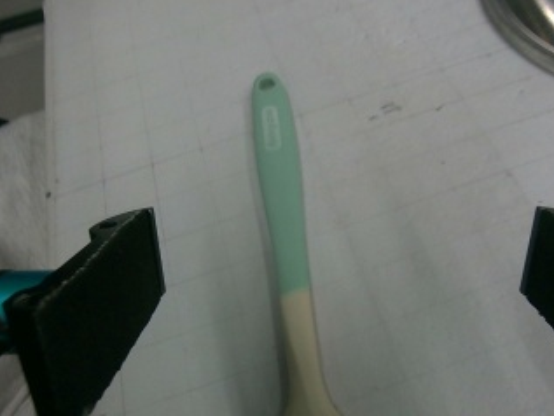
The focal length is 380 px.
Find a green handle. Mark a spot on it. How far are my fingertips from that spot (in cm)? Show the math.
Where the fingertips would meet: at (330, 228), depth ≈ 11.2 cm
Green handle: at (277, 142), depth ≈ 17.2 cm
Forward = object depth - fingertip depth = 17.2 - 11.2 = 6.0 cm
Right of the fingertips ≈ -1.9 cm
Down from the fingertips ≈ -3.5 cm
Straight-line distance = √(forward² + right² + down²) = √(6.0² + (-1.9)² + (-3.5)²) = 7.2 cm
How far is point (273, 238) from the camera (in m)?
0.15
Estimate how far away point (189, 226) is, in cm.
15.9
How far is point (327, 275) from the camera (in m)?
0.14
